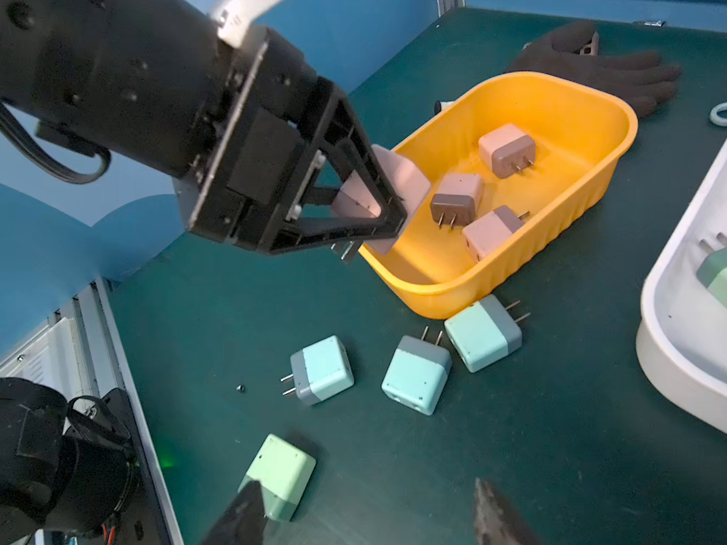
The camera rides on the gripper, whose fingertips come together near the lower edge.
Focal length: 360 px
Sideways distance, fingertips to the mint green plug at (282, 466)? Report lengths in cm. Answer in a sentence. The horizontal offset in the image from the tool tip to the mint green plug at (282, 466) is 6.4 cm to the left.
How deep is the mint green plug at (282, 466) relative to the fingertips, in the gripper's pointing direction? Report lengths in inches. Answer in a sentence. In the gripper's forward direction, the gap from the tips to the mint green plug at (282, 466) measures 5.2 in.
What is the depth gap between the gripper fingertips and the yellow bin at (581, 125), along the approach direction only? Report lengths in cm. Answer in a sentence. The yellow bin at (581, 125) lies ahead of the gripper tips, along the gripper axis, by 32.7 cm.
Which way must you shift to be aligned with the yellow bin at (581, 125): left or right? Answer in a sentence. To reach the yellow bin at (581, 125), the hand has to go right.
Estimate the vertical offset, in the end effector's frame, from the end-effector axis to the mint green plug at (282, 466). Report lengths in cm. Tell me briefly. You'd move 13.8 cm down.
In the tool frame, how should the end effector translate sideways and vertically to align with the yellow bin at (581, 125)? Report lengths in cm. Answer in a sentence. Move the gripper 20.8 cm to the right and 7.6 cm up.
